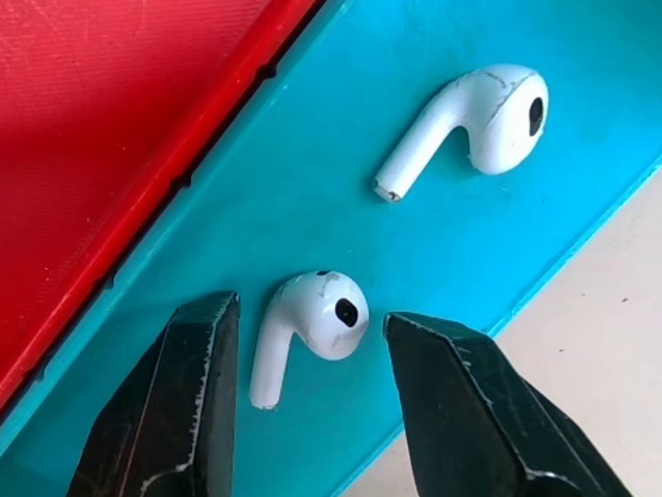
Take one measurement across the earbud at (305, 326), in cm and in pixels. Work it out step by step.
True size ≈ 2.4 cm
Endpoints: (254, 362), (360, 289)
Size in the image = √((360 - 254)² + (362 - 289)²) = 129 px
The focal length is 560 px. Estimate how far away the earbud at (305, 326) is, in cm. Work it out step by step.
Depth = focal length × true size / size in the image = 560 × 2.4 / 129 = 10.4 cm
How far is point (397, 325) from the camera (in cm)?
10.4
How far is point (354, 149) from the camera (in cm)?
9.7
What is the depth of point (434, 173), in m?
0.102
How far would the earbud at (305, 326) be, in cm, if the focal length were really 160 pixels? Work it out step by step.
Depth = focal length × true size / size in the image = 160 × 2.4 / 129 = 3.0 cm
